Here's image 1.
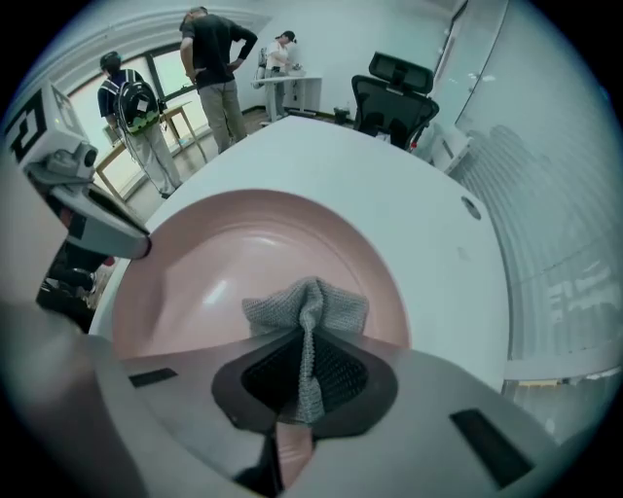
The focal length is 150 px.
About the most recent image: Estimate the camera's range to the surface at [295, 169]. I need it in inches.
8.0 in

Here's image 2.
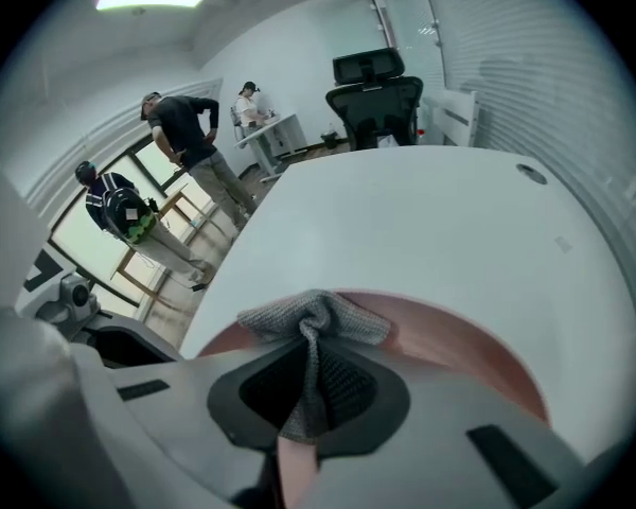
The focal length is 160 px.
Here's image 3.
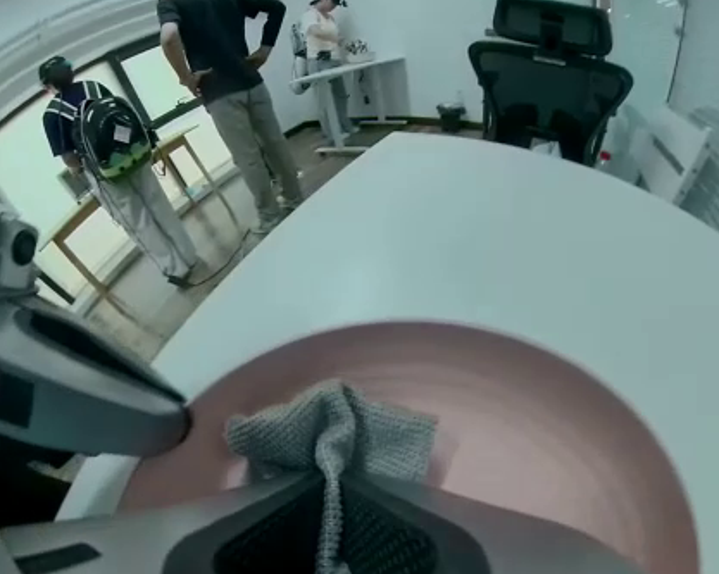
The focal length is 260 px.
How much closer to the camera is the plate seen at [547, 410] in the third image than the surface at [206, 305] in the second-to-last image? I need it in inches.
3.1 in

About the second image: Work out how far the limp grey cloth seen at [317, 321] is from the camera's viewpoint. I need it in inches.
4.2 in

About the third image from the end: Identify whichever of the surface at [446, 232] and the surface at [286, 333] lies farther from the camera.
The surface at [446, 232]

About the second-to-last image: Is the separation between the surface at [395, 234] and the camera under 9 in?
Yes

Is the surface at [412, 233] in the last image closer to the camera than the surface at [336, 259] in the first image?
No

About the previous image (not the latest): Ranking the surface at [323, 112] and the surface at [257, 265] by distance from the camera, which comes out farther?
The surface at [323, 112]

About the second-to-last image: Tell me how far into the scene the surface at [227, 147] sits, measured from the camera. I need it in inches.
95.3 in

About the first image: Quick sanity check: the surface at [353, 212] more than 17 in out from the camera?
No

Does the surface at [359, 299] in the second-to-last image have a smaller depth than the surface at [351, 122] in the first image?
Yes

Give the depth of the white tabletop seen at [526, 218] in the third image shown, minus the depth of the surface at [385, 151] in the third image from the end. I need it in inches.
-1.9 in

